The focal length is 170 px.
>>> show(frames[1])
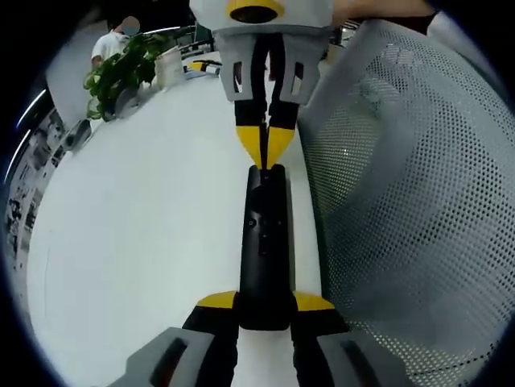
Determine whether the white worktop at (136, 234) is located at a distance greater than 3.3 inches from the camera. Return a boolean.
True
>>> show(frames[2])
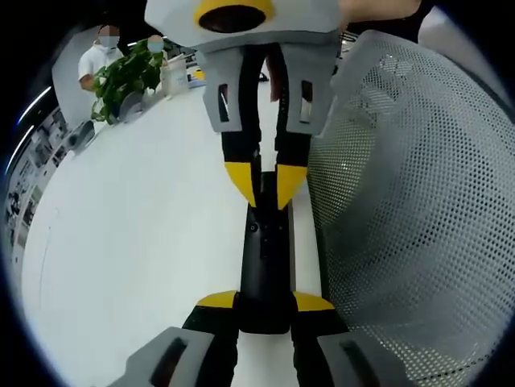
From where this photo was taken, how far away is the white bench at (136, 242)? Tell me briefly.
Somewhere near 5.7 inches.
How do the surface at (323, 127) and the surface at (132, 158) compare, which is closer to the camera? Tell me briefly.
Going with the surface at (323, 127).
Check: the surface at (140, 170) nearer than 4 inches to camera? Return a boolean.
False
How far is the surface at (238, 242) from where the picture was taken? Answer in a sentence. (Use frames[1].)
Its depth is about 5.8 inches.
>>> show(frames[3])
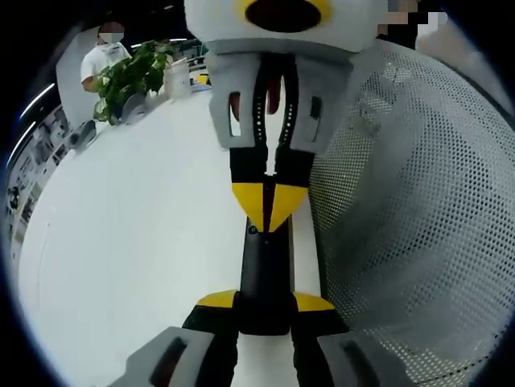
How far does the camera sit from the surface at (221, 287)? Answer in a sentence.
I'd say 5.0 inches.
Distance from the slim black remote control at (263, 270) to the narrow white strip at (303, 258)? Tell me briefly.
roughly 1.5 inches
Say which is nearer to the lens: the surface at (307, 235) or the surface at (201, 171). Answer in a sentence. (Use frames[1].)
The surface at (307, 235) is closer to the camera.
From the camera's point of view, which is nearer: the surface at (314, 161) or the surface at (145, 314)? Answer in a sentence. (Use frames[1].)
The surface at (145, 314) sits closer.
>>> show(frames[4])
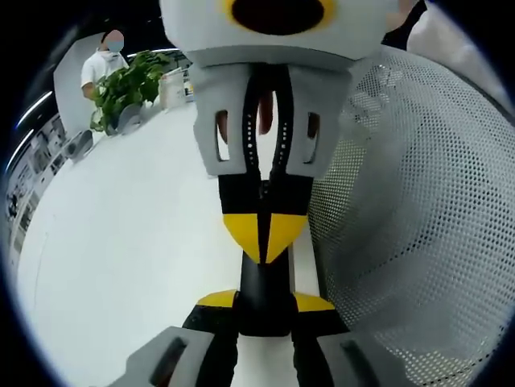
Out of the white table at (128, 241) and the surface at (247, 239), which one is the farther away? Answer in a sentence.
The white table at (128, 241) is further away.
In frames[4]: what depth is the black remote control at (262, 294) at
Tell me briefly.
4.5 inches or so.
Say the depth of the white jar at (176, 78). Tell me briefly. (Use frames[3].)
Roughly 14.6 inches.
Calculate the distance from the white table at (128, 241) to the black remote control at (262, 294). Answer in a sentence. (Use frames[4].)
That's roughly 6.4 inches.
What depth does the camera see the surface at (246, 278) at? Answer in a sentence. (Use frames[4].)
I'd estimate 4.9 inches.
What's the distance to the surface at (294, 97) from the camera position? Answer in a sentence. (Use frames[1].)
It's about 4.4 inches away.
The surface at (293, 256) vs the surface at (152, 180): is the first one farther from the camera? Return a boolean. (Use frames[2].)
False
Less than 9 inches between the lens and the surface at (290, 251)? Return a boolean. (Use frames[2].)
True
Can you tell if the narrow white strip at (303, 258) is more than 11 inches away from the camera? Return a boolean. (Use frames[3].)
False
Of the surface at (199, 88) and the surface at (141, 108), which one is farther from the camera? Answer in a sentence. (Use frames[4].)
The surface at (141, 108), it's more distant.
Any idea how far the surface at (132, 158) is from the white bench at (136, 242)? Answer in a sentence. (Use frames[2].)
They're about 7.4 inches apart.
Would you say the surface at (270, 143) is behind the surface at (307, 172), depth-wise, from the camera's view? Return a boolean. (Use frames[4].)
True
